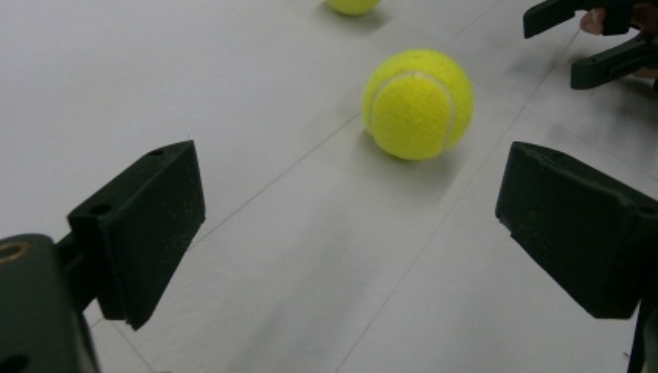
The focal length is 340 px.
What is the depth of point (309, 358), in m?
0.145
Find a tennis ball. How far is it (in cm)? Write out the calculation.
Location: (419, 90)
Edges: (363, 104), (472, 104)
Size in pixels = 472 − 363 = 109 px
Real size ≈ 6.1 cm
Distance from the camera = focal length × real size / size in pixels = 340 × 6.1 / 109 = 19.0 cm
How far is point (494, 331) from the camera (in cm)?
16.3
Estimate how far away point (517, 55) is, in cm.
33.0
